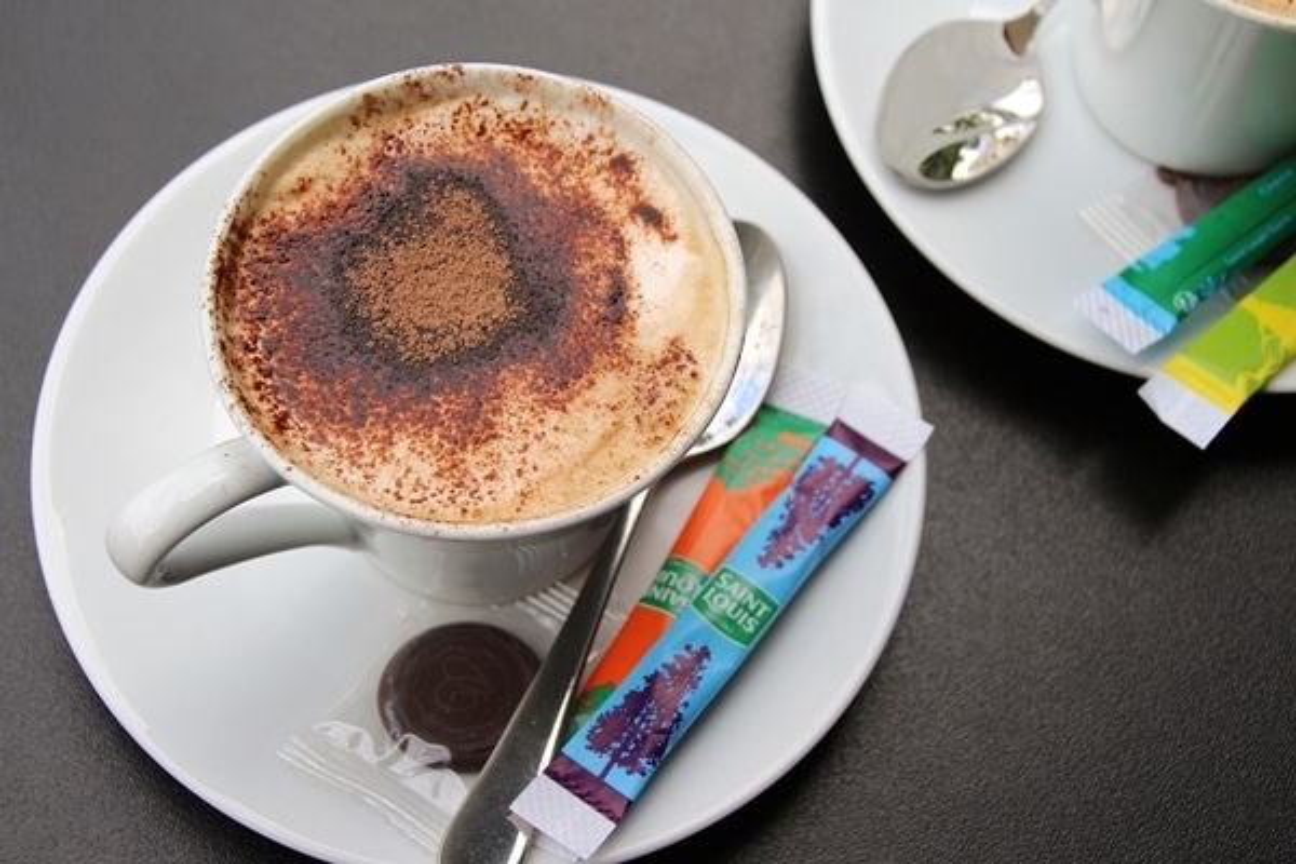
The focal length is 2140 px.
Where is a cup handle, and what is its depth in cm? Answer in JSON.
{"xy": [197, 506], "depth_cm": 34.2}
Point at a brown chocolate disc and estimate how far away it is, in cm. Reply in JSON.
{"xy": [456, 690], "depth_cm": 39.3}
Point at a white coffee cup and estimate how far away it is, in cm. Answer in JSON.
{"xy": [493, 351], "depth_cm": 36.8}
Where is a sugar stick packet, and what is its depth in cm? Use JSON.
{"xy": [720, 521], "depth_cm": 41.0}
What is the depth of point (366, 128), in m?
0.383
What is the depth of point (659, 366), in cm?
37.2
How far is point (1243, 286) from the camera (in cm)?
44.9
